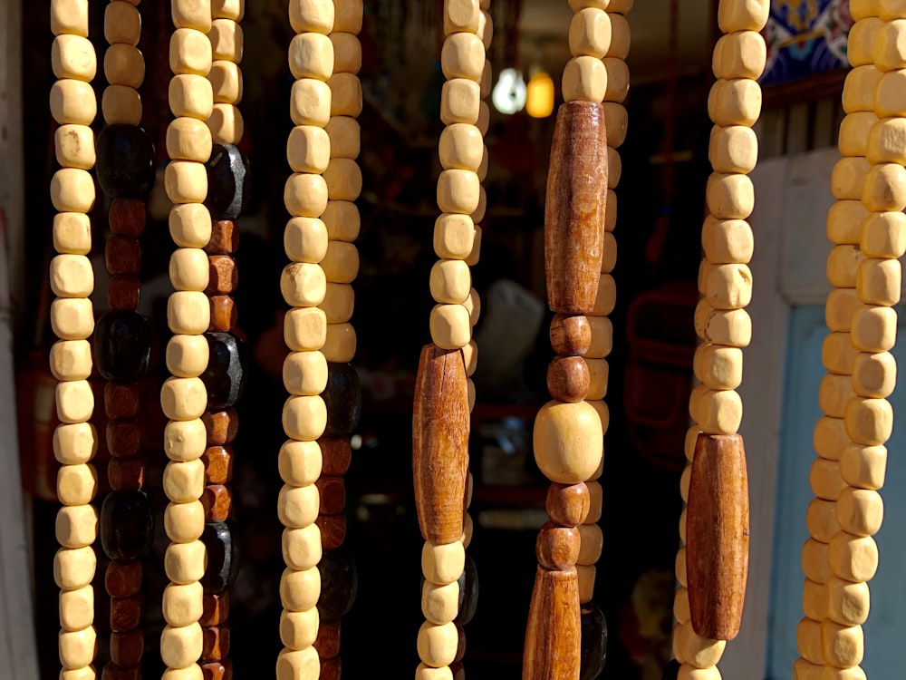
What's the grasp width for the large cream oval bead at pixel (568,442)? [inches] I'd estimate 0.5 in.
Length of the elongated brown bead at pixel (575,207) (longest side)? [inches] Estimated 1.6 in.
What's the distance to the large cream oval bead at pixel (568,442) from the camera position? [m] About 0.199 m.
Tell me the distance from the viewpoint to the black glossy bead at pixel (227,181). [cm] The depth is 21.5 cm.
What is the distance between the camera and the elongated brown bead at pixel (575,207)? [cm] I'd say 19.6 cm.
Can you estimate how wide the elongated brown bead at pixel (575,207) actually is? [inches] Close to 0.4 in.
